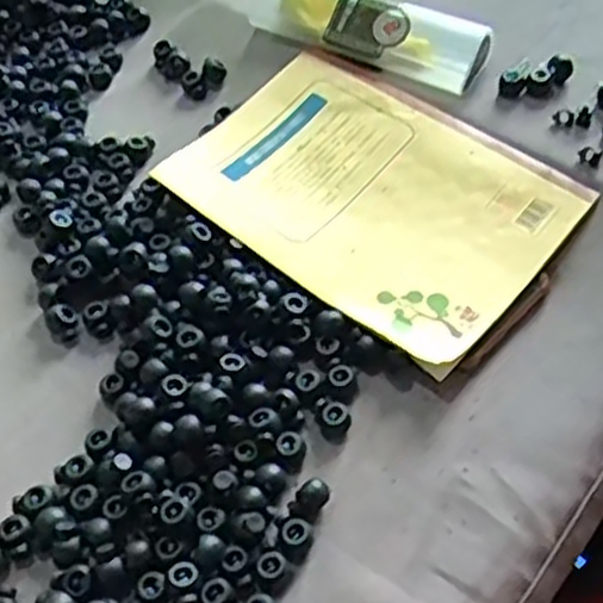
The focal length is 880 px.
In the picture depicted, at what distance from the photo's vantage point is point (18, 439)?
0.435m

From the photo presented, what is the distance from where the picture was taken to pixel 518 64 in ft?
1.699

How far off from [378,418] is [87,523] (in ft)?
0.463

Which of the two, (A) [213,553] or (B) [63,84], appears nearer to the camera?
(A) [213,553]

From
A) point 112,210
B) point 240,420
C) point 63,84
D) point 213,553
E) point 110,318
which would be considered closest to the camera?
point 213,553

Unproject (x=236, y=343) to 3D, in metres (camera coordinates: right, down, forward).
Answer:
(-0.033, 0.021, 0.446)

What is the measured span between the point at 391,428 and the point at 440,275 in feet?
0.287

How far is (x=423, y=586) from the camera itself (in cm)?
37.6

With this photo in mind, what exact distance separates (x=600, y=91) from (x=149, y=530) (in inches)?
13.89

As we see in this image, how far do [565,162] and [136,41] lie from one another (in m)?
0.307

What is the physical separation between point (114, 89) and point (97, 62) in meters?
0.025

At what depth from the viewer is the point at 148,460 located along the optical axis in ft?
1.338

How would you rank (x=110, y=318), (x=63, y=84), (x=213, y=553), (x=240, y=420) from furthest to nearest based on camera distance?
(x=63, y=84) → (x=110, y=318) → (x=240, y=420) → (x=213, y=553)

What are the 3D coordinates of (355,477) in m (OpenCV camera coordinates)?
(0.025, 0.081, 0.408)

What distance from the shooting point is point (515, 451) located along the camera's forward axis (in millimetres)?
407

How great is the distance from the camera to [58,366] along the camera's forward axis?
0.460 m

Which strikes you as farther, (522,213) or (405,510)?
(522,213)

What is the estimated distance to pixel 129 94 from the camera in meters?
0.581

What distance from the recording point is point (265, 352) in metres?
0.443

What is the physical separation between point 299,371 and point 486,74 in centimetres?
22.5

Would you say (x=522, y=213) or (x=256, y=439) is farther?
(x=522, y=213)

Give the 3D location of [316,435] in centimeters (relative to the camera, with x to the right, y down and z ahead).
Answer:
(0.7, 6.4, 42.1)

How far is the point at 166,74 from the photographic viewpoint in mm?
590
